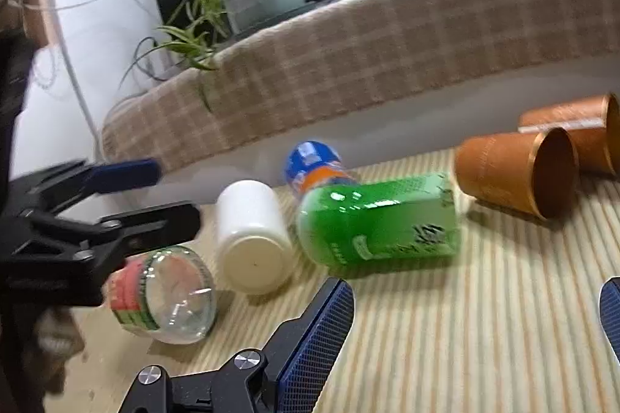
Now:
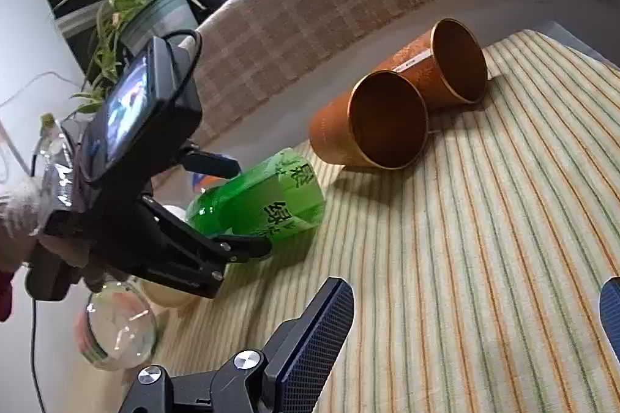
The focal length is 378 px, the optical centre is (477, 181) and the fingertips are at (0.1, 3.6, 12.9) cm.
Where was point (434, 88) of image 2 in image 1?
[593, 154]
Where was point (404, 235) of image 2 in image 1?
[565, 286]
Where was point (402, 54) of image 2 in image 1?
[565, 113]
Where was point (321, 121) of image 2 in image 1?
[481, 154]
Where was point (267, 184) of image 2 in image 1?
[425, 205]
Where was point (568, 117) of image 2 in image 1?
out of view
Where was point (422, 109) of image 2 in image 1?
[575, 169]
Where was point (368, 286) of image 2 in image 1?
[532, 329]
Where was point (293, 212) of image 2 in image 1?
[446, 238]
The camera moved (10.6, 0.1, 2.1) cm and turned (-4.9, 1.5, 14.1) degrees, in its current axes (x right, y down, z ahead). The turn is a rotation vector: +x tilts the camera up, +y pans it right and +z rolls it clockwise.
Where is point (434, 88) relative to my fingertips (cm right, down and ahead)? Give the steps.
Same point in image 1: (593, 154)
Lens distortion: small
With the camera's turn undone = (593, 154) rotated by (4.9, -1.5, -14.1) degrees = (570, 95)
Shift in x = 570 - 434 = 136 px
Pixels from centre = 570 - 477 = 93 px
Depth = (focal length * move right - pixels from centre * move ahead) / shift = (378 * 10.6 - 93 * 2.1) / 136 = (4006.8 - 195.3) / 136 = 3811.5 / 136 = 28.0 cm
Right of the camera ~ -3.3 cm
Down from the camera ~ -7.1 cm
Offset = (right, down, depth) - fingertips = (-3.3, -7.1, 28.0) - (0.1, 3.6, 12.9) = (-3.4, -10.7, 15.1) cm
Would the fingertips close on that exact spot? no
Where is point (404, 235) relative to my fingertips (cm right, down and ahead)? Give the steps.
Same point in image 1: (565, 286)
Lens distortion: small
With the camera's turn undone = (565, 286) rotated by (4.9, -1.5, -14.1) degrees = (572, 229)
Shift in x = 572 - 404 = 168 px
Pixels from centre = 572 - 477 = 95 px
Depth = (focal length * move right - pixels from centre * move ahead) / shift = (378 * 10.6 - 95 * 2.1) / 168 = (4006.8 - 199.5) / 168 = 3807.3 / 168 = 22.7 cm
Right of the camera = (x - centre x) * depth / focal length = (404 - 477) * 22.7 / 378 = -4.4 cm
Down from the camera = (y - centre y) * depth / focal length = (235 - 181) * 22.7 / 378 = 3.2 cm
Offset = (right, down, depth) - fingertips = (-4.4, 3.2, 22.7) - (0.1, 3.6, 12.9) = (-4.5, -0.4, 9.8) cm
Would the fingertips close on that exact spot? no
